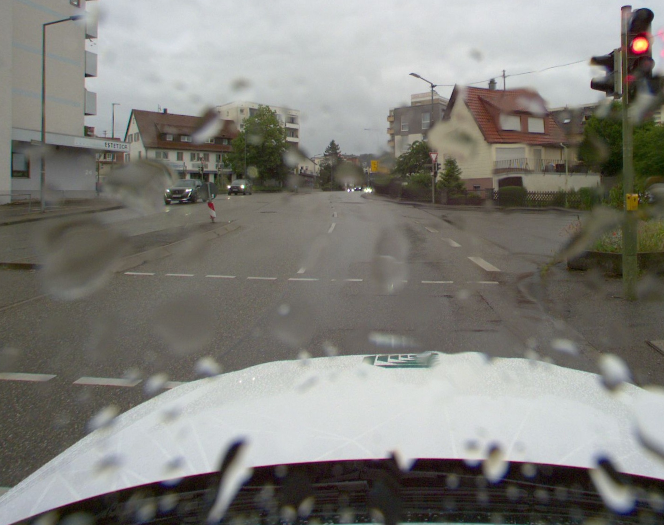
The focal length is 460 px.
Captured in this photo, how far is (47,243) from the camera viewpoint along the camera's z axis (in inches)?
481

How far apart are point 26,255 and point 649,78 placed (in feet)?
38.0

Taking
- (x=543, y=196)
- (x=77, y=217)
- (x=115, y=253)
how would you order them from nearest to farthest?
1. (x=115, y=253)
2. (x=77, y=217)
3. (x=543, y=196)

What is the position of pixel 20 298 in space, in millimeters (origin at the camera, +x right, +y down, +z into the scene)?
(-3964, 386, 6692)

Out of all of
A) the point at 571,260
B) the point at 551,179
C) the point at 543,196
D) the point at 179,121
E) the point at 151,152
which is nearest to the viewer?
the point at 571,260

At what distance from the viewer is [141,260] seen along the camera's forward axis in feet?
29.9

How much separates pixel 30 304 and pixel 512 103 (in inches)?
1347

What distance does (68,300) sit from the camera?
6.59 m

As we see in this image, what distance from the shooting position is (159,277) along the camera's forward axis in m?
7.82

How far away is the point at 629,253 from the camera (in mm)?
6148

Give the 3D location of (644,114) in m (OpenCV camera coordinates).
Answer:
(26.42, -12.02, 33.74)

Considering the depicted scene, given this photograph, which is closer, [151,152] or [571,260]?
[571,260]

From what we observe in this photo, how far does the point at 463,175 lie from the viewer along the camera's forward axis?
111 feet

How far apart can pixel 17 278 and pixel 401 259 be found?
20.3ft

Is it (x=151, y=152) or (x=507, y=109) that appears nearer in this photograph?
(x=507, y=109)

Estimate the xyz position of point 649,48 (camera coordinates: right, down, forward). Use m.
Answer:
(3.66, -2.39, 4.48)

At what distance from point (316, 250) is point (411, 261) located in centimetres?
246

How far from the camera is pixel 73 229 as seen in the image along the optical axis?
1589 cm

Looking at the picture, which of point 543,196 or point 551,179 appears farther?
point 551,179

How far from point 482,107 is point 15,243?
29444mm

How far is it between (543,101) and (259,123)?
48.3 m

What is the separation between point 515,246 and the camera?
1043 cm

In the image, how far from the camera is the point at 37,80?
29.6m
